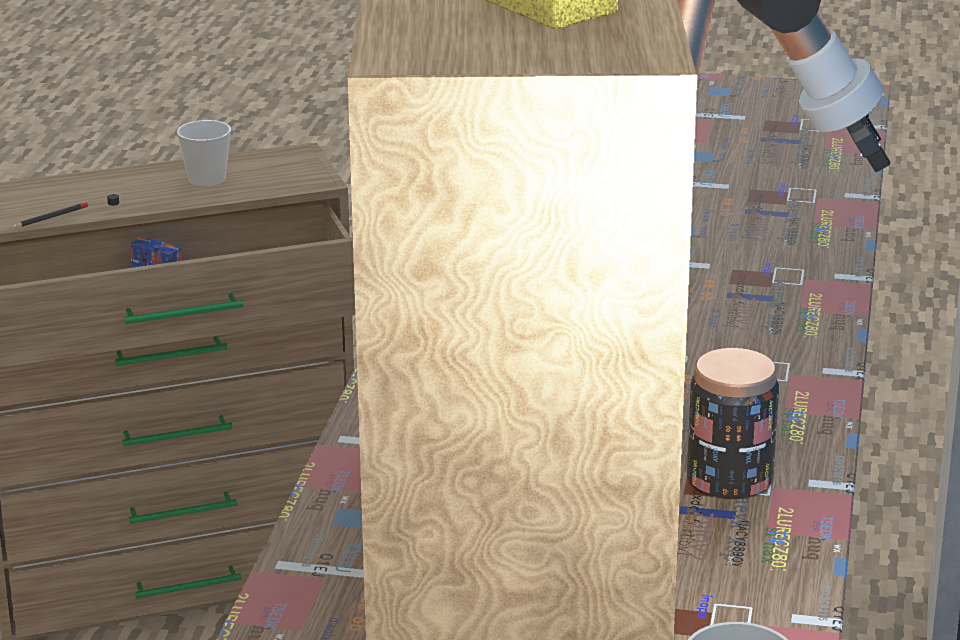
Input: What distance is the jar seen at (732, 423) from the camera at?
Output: 7 feet.
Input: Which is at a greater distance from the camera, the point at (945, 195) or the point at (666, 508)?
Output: The point at (945, 195), it's more distant.
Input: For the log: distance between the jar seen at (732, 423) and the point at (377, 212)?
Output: roughly 2 feet
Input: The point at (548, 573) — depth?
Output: 6 feet, roughly.
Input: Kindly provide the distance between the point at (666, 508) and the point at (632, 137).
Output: ~1 foot
